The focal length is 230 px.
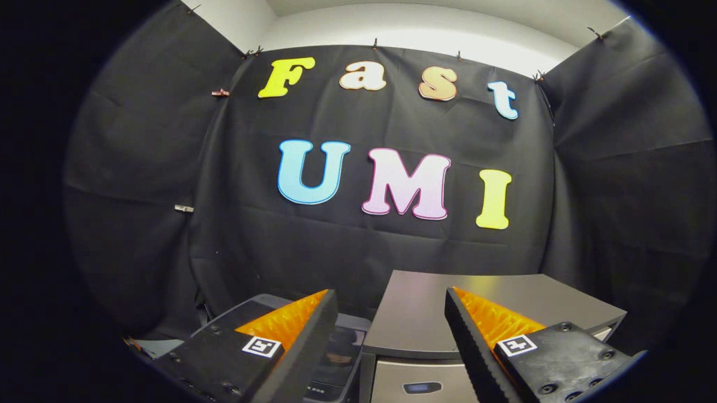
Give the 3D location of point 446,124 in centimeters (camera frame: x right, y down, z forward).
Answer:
(13.1, -13.7, 31.1)

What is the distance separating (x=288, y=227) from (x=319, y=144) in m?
0.144

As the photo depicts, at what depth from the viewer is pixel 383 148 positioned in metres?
0.315

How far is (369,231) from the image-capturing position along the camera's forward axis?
30.0 cm

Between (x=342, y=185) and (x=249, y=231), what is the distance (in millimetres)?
163

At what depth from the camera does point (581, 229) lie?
204 mm

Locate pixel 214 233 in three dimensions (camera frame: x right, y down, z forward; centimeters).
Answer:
(-23.7, 5.8, 31.3)

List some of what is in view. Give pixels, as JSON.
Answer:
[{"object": "darker appliance", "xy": [341, 363]}, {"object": "control panel", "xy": [423, 391]}, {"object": "washing machine", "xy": [421, 317]}]

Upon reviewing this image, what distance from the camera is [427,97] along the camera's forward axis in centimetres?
32.3

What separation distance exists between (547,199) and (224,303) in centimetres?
56.7

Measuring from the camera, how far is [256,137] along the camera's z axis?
1.098ft

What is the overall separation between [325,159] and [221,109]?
0.853 feet

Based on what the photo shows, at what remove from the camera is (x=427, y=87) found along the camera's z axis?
0.326 meters

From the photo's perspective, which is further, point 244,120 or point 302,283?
point 244,120

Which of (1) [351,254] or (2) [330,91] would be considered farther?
(2) [330,91]

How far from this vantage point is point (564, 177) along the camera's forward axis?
0.246 meters

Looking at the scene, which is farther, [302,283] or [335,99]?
[335,99]

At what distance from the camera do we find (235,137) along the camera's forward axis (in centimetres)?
33.7
